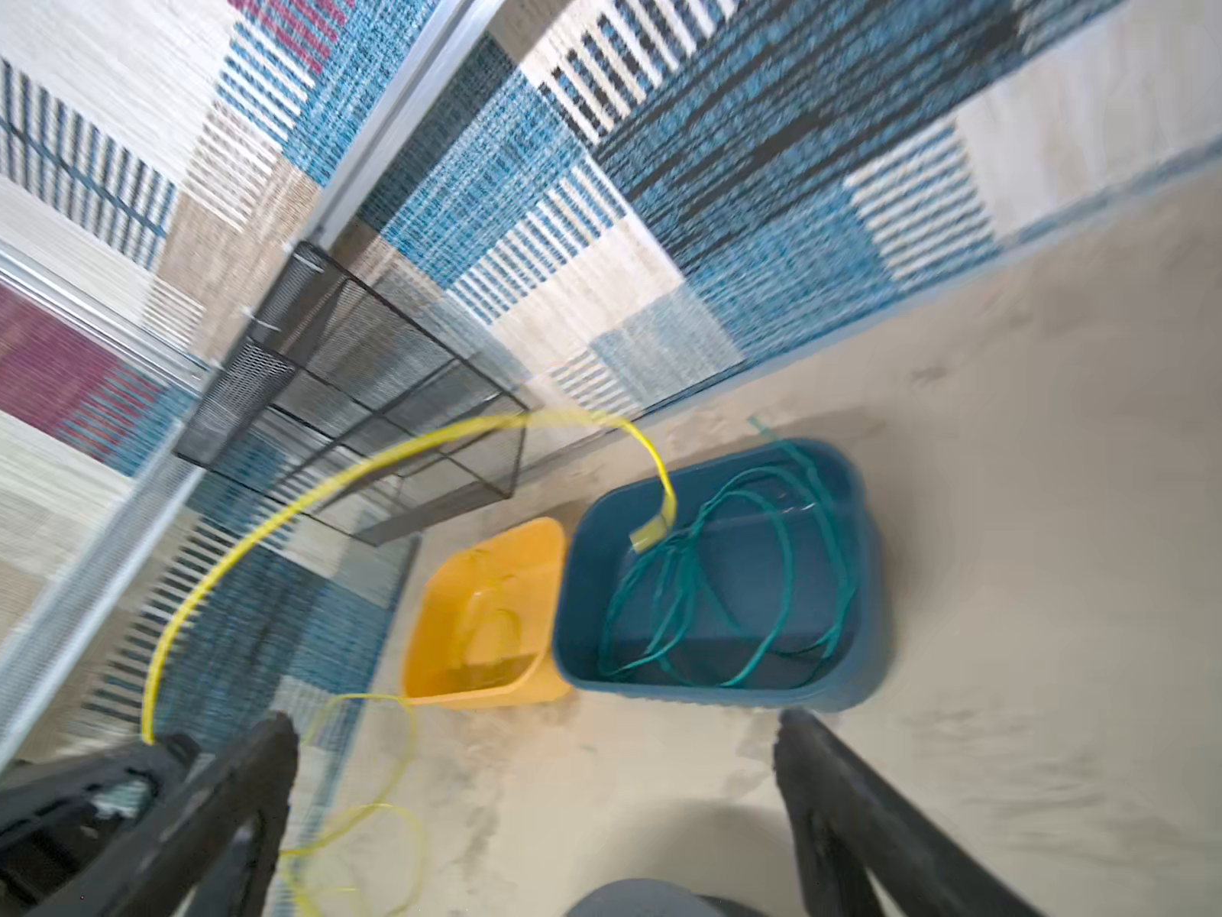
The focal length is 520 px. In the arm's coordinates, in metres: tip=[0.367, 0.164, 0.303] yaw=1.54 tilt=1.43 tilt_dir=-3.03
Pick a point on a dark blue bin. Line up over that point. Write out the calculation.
Dark blue bin: at (740, 549)
Going straight down, the gripper lands: below the image
Gap right in the image ≈ -0.031 m
Gap up in the image ≈ 0.237 m
Image right, in the arm's axes = (cos(yaw), sin(yaw)) = (cos(1.54), sin(1.54)) = (0.031, 1.000)
Image up, in the arm's axes = (-sin(yaw), cos(yaw)) = (-1.000, 0.031)
Move = gap right · image right + gap up · image up = -0.031 · (0.031, 1.000) + 0.237 · (-1.000, 0.031) = (-0.238, -0.024) m
Target = tip + move = (0.367, 0.164) + (-0.238, -0.024) = (0.129, 0.140) m
Length of the move = √((-0.238)² + (-0.024)²) = 0.239 m
Lined up before moving (within 0.02 m)? 0.239 ≥ 0.02, so no
